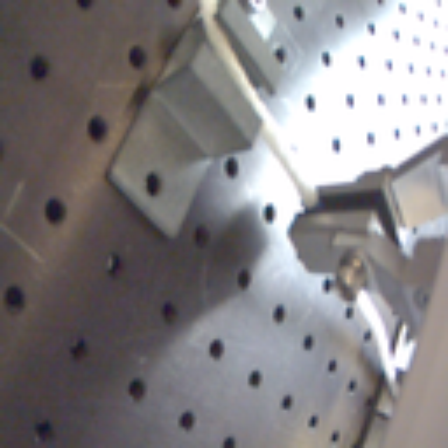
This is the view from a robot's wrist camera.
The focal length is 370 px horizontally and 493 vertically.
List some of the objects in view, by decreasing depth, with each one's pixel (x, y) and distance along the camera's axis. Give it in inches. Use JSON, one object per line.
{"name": "gray metal bracket", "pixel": [194, 113], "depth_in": 4.6}
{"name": "gray metal bracket", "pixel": [250, 36], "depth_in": 4.4}

